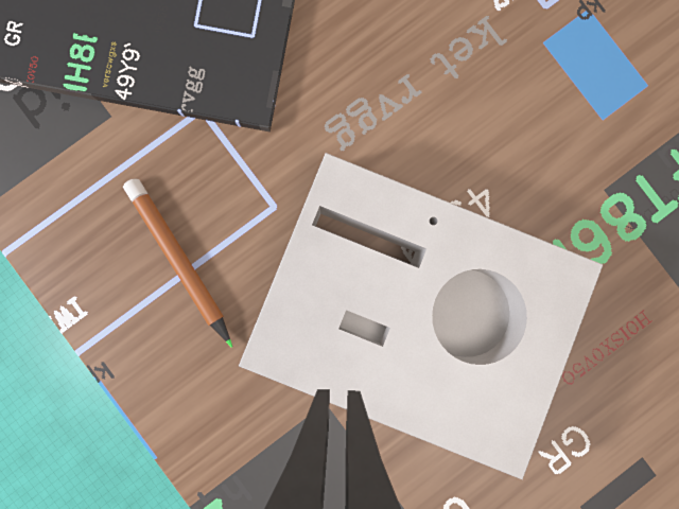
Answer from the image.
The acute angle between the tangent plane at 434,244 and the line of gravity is 90 degrees.
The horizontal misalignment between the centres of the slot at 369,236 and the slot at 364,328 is 4.8 cm.
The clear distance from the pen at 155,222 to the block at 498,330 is 1.0 cm.
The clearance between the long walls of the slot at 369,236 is 1.1 cm.
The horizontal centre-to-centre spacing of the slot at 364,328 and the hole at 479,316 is 6.1 cm.
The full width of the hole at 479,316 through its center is 5.1 cm.
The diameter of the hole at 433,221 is 0.5 cm.
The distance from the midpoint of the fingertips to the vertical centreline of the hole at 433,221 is 8.7 cm.
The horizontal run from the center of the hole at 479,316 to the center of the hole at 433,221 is 5.6 cm.
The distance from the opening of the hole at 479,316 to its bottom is 2.5 cm.
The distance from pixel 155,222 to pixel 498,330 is 20.8 cm.
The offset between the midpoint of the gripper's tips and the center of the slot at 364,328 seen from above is 2.0 cm.
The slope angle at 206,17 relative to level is 0 degrees.
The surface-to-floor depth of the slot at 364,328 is 1.4 cm.
